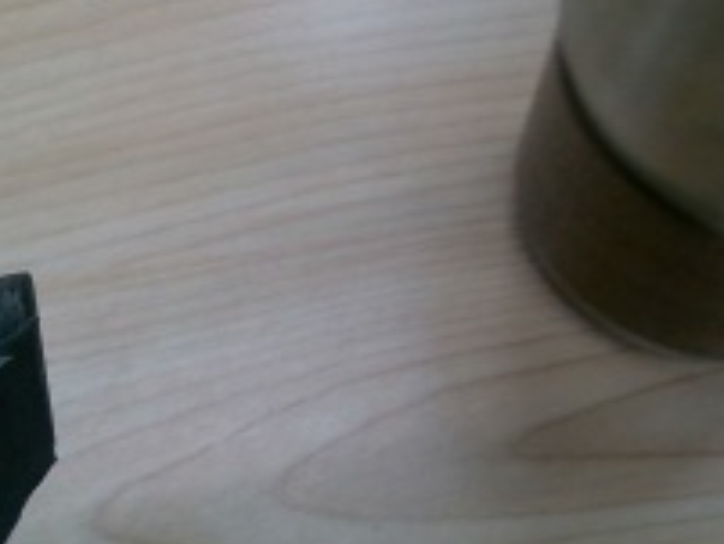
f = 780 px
Which is nearer to the camera, would you say: the spot at [225, 73] or the spot at [653, 354]?
=> the spot at [653, 354]
